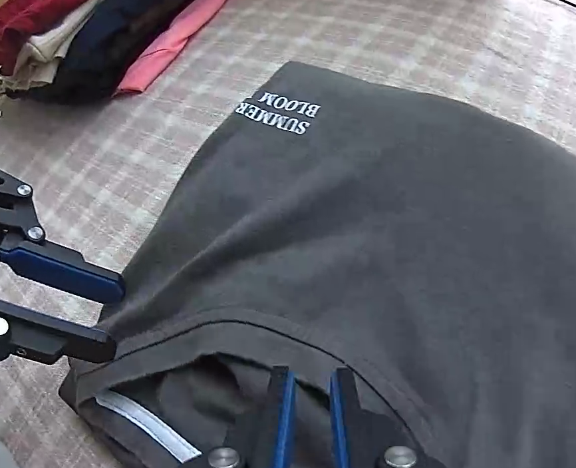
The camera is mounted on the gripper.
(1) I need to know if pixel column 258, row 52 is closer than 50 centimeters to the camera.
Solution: yes
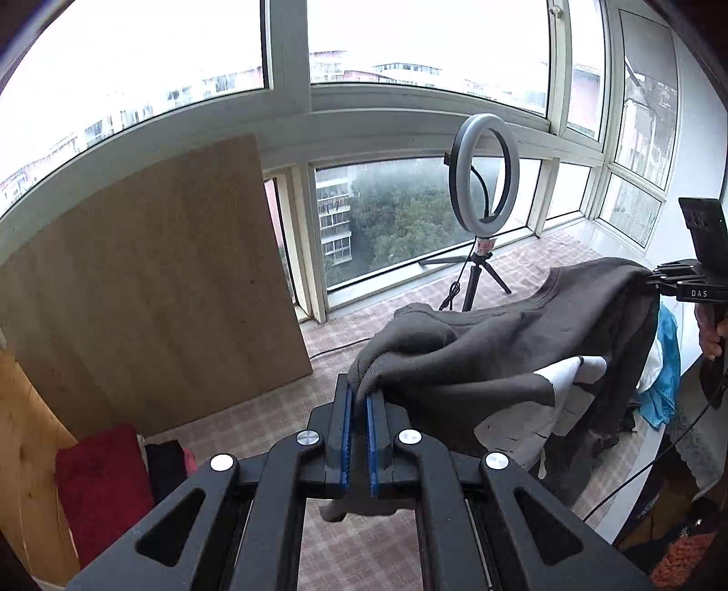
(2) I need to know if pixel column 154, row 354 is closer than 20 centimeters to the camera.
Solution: no
